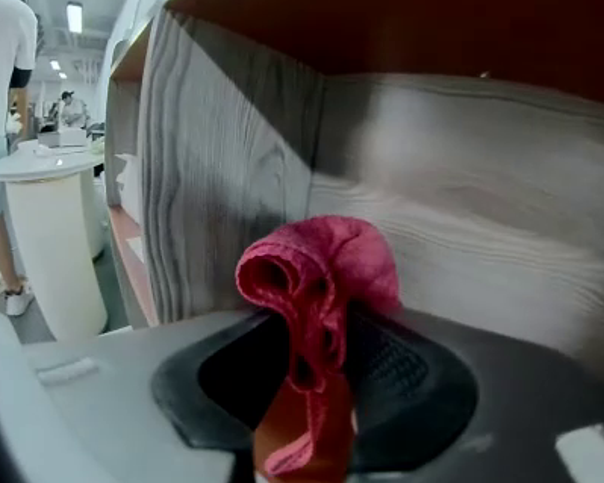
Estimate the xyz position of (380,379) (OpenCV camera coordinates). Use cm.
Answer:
(2.9, 5.5, 8.4)

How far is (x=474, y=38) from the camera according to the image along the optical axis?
0.180 ft

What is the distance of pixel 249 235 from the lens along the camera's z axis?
0.17 meters

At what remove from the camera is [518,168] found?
9.5 cm

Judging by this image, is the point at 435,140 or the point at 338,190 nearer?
the point at 435,140

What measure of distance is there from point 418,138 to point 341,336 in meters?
0.13

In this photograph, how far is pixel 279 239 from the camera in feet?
0.34

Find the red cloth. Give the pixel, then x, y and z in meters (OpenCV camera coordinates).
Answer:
(323,259), at (0.009, 0.008, 0.100)

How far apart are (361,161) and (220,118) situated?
0.341ft

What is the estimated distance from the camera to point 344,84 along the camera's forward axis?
0.15 metres

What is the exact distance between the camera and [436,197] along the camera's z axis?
5.22 inches

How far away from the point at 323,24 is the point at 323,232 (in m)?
0.10

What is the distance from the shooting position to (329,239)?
0.11 meters

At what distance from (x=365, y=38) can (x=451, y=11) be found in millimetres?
48

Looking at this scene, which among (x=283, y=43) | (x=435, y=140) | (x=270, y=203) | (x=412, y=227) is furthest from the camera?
(x=270, y=203)

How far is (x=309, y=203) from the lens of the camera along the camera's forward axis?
20.5 cm

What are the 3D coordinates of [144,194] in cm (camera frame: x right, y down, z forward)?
(-7.8, -2.0, 10.1)

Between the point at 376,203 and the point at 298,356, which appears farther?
the point at 376,203
